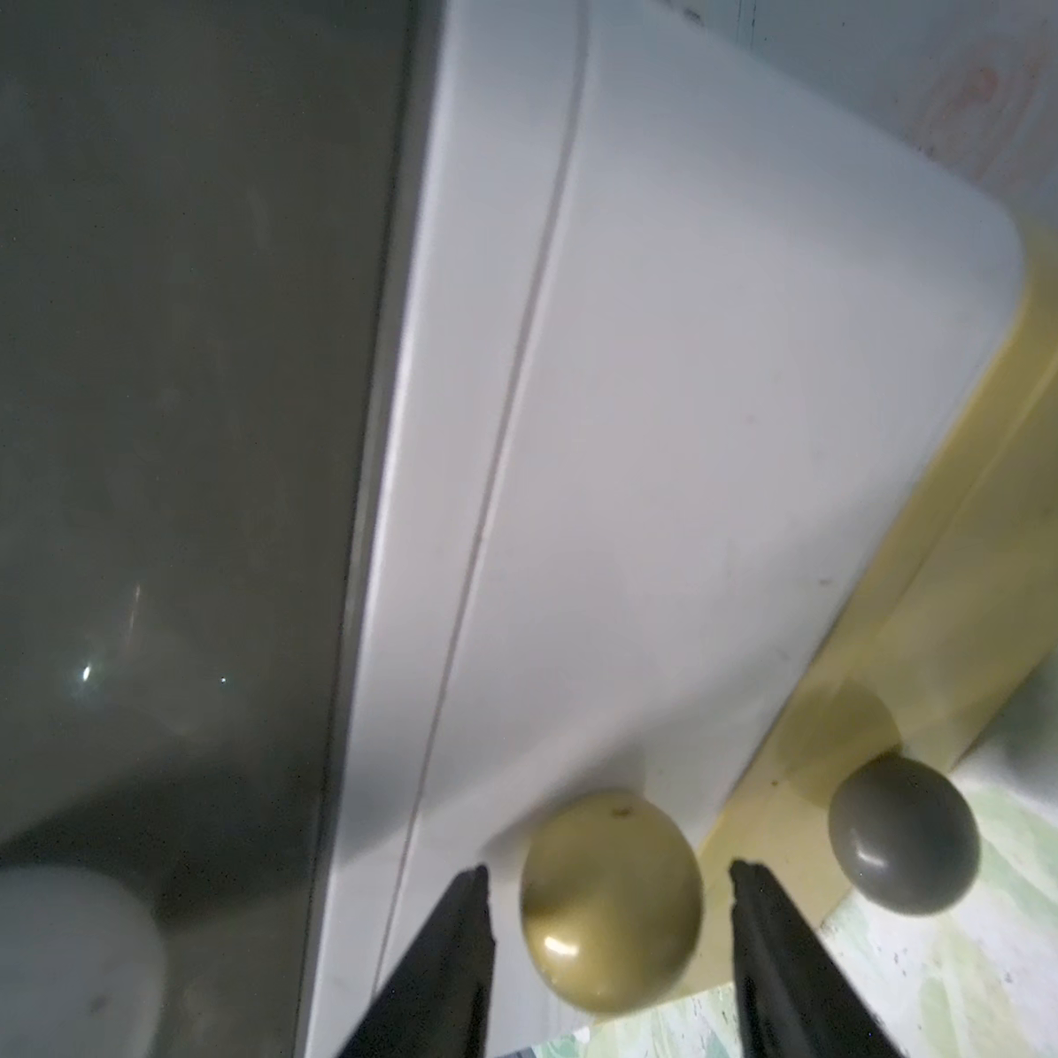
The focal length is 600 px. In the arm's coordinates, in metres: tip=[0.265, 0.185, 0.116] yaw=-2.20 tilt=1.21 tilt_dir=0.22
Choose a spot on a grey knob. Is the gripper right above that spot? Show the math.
Grey knob: at (901, 824)
Where the gripper would land: (860, 849)
Gap right in the picture ≈ 0.006 m
Gap up in the picture ≈ 0.006 m
Picture right, in the arm's axes = (cos(yaw), sin(yaw)) = (cos(-2.20), sin(-2.20)) = (-0.589, -0.808)
Picture up, in the arm's axes = (-sin(yaw), cos(yaw)) = (0.808, -0.589)
Move = gap right × picture right + gap up × picture up = 0.006 × (-0.589, -0.808) + 0.006 × (0.808, -0.589) = (0.001, -0.008) m
Goal = tip + move = (0.265, 0.185) + (0.001, -0.008) = (0.266, 0.177) m
Length of the move = √(0.001² + (-0.008)²) = 0.008 m
Lined up (within 0.02 m)? 0.008 < 0.02, so yes
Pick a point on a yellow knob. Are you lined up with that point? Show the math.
Yellow knob: at (613, 887)
Where the gripper would land: (860, 849)
Gap right in the picture ≈ 0.012 m, after correcting for the viewing angle (in raw pixels, the point is left of the landing spot)
Gap up in the picture ≈ 0.004 m
Picture right, in the arm's axes = (cos(yaw), sin(yaw)) = (cos(-2.20), sin(-2.20)) = (-0.589, -0.808)
Picture up, in the arm's axes = (-sin(yaw), cos(yaw)) = (0.808, -0.589)
Move = gap right × picture right + gap up × picture up = 0.012 × (-0.589, -0.808) + 0.004 × (0.808, -0.589) = (-0.004, -0.012) m
Goal = tip + move = (0.265, 0.185) + (-0.004, -0.012) = (0.261, 0.173) m
Length of the move = √((-0.004)² + (-0.012)²) = 0.013 m
Lined up (within 0.02 m)? 0.013 < 0.02, so yes
